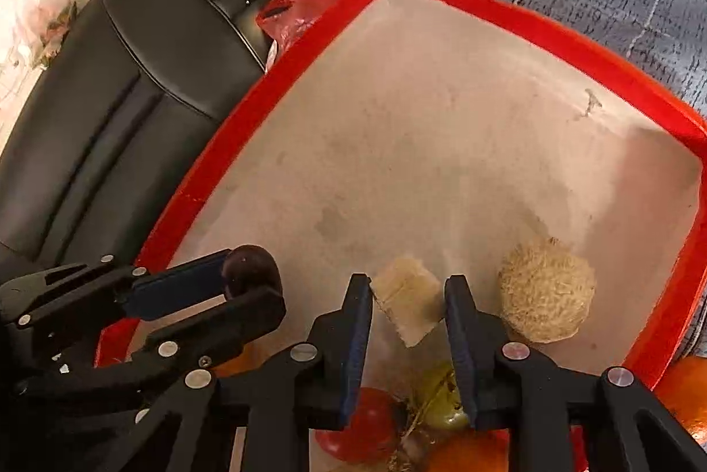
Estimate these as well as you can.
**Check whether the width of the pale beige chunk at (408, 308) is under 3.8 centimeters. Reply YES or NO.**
YES

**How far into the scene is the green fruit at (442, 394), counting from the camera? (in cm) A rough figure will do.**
10 centimeters

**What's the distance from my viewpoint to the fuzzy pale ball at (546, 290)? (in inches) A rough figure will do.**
4 inches

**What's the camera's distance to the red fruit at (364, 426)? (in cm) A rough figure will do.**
10 centimeters

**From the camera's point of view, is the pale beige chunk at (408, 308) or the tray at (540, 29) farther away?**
the tray

